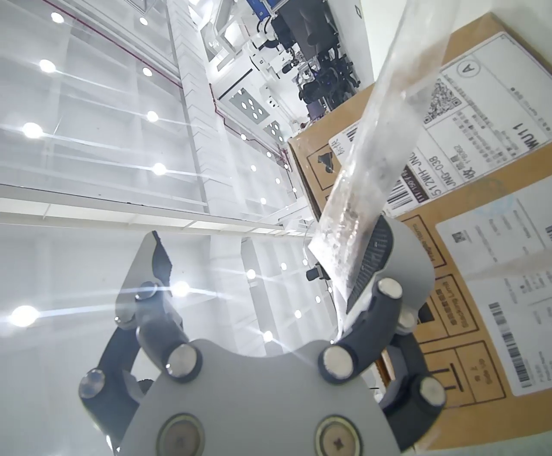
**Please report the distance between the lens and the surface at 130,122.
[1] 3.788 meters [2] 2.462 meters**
1

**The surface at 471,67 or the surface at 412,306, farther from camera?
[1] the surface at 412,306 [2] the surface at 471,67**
2

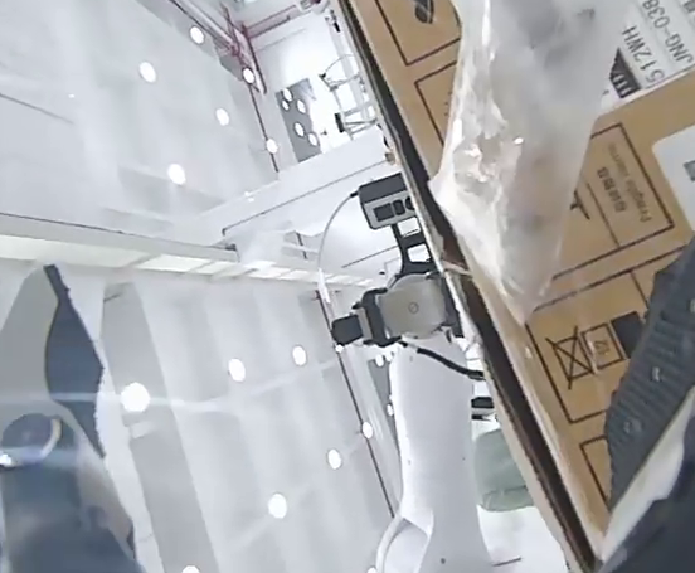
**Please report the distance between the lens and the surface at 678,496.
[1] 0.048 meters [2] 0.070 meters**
2

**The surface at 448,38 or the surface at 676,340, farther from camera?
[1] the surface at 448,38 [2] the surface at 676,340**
1

